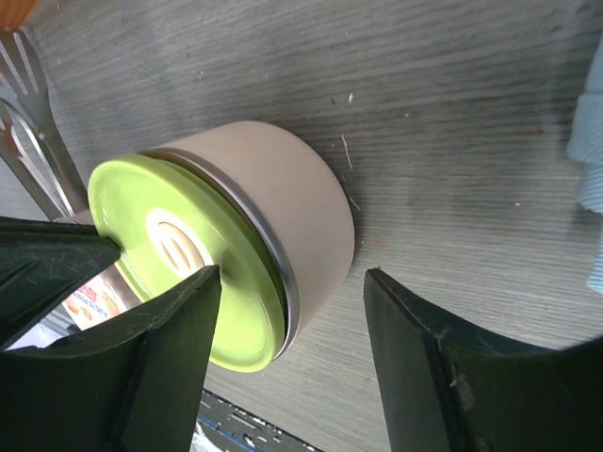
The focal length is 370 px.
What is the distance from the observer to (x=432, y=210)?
0.541ft

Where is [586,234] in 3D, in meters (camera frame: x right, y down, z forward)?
(0.107, 0.001, 0.134)

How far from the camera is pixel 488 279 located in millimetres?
164

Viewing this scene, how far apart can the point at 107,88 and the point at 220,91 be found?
0.373 ft

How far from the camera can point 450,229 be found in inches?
6.44

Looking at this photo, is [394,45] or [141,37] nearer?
[394,45]

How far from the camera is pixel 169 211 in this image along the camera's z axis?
147 millimetres

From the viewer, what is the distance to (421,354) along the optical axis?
0.08 meters

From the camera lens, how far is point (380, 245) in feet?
0.62

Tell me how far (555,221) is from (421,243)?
5.4 centimetres

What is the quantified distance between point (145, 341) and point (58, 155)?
31.3 centimetres

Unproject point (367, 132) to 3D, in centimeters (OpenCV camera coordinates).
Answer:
(3.2, -4.4, 16.6)

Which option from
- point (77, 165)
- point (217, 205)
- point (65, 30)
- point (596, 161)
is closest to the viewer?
point (596, 161)

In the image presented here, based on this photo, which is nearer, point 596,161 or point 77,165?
point 596,161

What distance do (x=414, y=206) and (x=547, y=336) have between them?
0.265 ft

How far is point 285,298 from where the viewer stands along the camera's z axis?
0.15 metres

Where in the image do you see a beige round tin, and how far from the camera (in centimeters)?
(283, 207), 14.9 centimeters

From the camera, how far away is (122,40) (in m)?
0.23
